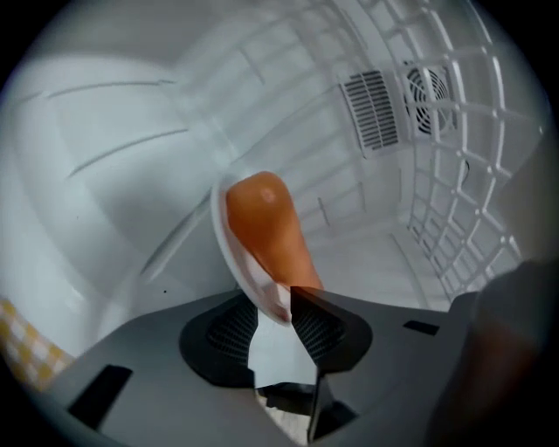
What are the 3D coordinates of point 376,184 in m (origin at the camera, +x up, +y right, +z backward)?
(0.050, 0.125, -0.142)

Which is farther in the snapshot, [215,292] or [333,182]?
[333,182]

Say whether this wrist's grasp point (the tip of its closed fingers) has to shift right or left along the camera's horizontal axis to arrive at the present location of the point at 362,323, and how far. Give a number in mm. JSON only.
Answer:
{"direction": "right", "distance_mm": 31}

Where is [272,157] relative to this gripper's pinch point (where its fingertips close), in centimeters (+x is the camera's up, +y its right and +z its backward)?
(12.6, -1.5, -2.6)

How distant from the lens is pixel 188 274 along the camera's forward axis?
0.222 ft

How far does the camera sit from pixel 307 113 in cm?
10.5

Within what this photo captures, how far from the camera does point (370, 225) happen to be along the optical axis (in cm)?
17.4

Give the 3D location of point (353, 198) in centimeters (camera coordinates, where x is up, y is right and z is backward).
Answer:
(3.3, 9.9, -16.0)

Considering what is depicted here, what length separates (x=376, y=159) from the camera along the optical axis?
12.4 cm

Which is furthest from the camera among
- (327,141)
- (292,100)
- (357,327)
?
(327,141)

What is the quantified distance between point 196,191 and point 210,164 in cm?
3.6

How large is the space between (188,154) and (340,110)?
14.6 centimetres

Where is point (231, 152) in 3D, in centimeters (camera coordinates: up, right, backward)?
(7.8, -5.2, -12.9)

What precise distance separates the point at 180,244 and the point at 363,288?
19.6cm

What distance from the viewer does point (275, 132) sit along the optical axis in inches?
4.69

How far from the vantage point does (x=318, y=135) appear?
4.65 inches

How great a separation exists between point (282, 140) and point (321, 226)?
127mm

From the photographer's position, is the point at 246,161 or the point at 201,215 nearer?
the point at 201,215

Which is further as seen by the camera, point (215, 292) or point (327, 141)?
point (327, 141)

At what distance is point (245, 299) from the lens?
82 millimetres

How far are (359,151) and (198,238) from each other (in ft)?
0.57

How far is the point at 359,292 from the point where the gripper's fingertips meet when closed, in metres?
0.10

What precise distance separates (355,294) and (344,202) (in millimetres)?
121

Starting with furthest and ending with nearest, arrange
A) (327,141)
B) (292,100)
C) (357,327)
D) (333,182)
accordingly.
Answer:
(333,182) > (327,141) > (292,100) > (357,327)

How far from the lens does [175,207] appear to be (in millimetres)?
72

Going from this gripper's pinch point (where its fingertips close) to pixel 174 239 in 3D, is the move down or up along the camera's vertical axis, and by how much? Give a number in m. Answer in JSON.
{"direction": "up", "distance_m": 0.043}

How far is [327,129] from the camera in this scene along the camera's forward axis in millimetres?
113
